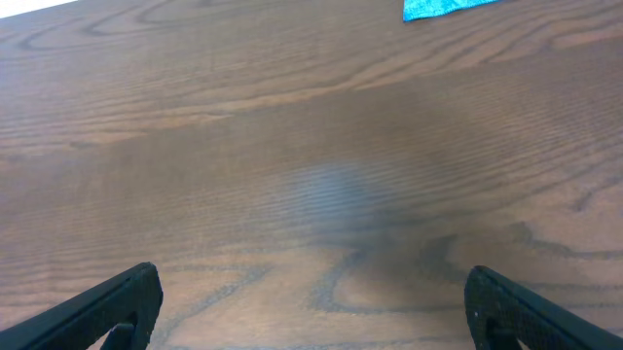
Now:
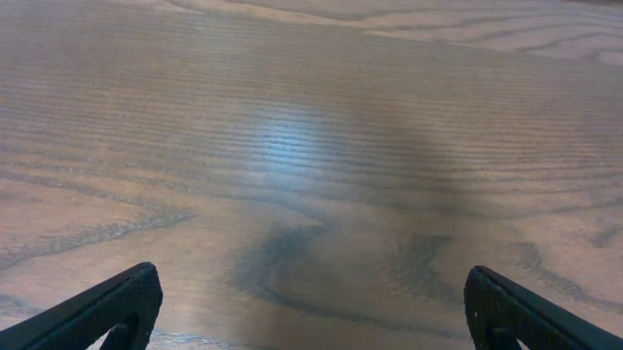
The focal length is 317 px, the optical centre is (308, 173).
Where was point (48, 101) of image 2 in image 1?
[156, 214]
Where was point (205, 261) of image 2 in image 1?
[289, 295]
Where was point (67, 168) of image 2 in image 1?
[183, 256]
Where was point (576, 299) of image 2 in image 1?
[566, 257]
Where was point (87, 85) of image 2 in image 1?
[175, 194]
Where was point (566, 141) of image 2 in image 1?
[536, 130]
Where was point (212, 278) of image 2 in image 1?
[297, 306]
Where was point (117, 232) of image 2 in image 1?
[228, 291]
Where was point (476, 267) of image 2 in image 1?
on the gripper
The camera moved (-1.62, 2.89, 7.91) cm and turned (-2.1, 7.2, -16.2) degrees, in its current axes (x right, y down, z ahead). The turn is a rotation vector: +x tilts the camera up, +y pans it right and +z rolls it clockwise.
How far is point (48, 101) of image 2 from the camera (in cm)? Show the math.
In image 1: (156, 214)
Lens distortion: small
Corrected for the turn = (156, 214) rotated by (2.1, -7.2, 16.2) degrees = (100, 152)
Shift in x = 100 - 48 = 52 px
Pixels from centre = 100 - 308 = -208 px
Depth = (focal length * move right - pixels from centre * move ahead) / shift = (317 * (-1.62) - (-208) * 7.91) / 52 = (-513.54 - (-1645.28)) / 52 = 1131.74 / 52 = 21.8 cm
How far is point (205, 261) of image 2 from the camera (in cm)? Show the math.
In image 1: (289, 295)
Lens distortion: small
Corrected for the turn = (289, 295) rotated by (2.1, -7.2, 16.2) degrees = (217, 269)
Shift in x = 217 - 205 = 12 px
Pixels from centre = 217 - 308 = -91 px
Depth = (focal length * move right - pixels from centre * move ahead) / shift = (317 * (-1.62) - (-91) * 7.91) / 12 = (-513.54 - (-719.81)) / 12 = 206.27 / 12 = 17.2 cm
